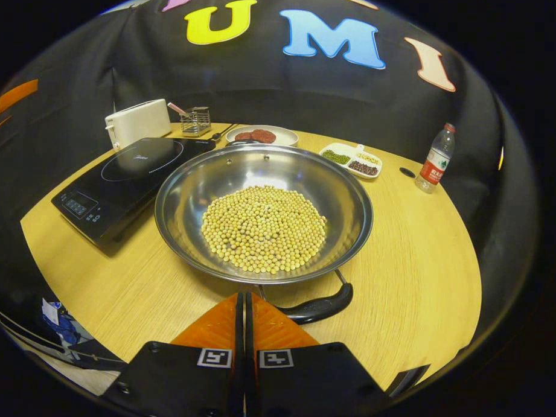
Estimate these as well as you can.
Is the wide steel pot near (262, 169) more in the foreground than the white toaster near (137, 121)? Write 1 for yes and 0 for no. 1
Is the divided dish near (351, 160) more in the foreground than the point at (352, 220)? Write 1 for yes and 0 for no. 0
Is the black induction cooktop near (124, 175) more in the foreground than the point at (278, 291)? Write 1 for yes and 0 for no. 0
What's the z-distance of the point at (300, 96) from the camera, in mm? 601 millimetres
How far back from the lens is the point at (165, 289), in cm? 18.5 centimetres
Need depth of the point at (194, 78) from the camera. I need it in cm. 59.2 centimetres
